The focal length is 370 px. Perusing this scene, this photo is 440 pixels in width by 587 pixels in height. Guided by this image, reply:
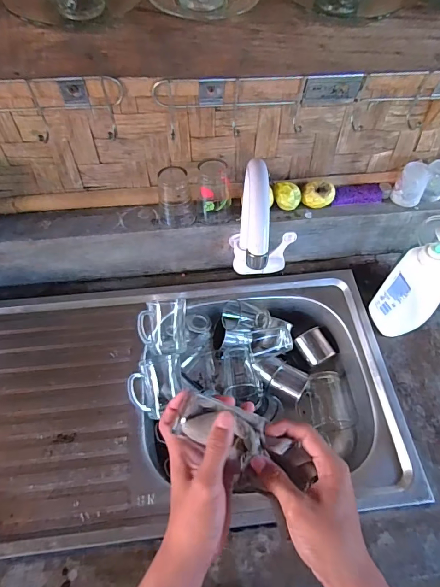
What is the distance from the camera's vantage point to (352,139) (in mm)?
639

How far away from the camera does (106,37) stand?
1.195 feet

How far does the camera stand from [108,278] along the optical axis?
73.5 centimetres

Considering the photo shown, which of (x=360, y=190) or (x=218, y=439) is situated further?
(x=360, y=190)

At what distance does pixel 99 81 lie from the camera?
336 mm

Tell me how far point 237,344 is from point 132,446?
0.855ft

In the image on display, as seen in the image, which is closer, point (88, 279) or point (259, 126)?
point (259, 126)

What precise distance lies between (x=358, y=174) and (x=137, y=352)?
1.726 ft

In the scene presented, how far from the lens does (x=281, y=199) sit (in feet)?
2.145

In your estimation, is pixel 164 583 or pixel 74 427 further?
pixel 74 427

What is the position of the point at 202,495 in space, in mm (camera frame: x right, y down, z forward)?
(-15, 174, 328)

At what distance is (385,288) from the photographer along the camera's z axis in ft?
2.097

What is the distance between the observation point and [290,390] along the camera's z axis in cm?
68.4

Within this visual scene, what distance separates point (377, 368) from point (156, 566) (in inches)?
18.12

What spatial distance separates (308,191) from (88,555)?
25.42 inches

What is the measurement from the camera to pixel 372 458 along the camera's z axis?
0.576 meters

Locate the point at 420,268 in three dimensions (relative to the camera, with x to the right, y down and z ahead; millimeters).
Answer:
(295, -38, 541)

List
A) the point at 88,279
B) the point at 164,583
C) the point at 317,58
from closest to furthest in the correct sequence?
1. the point at 164,583
2. the point at 317,58
3. the point at 88,279

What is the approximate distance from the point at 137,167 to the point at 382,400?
0.572 meters

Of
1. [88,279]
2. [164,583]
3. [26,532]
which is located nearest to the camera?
[164,583]

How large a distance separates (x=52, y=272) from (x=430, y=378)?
0.707 meters

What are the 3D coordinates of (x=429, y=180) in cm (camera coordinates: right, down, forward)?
(37.9, -20.6, 65.7)

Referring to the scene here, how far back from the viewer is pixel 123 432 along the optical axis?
0.588 m
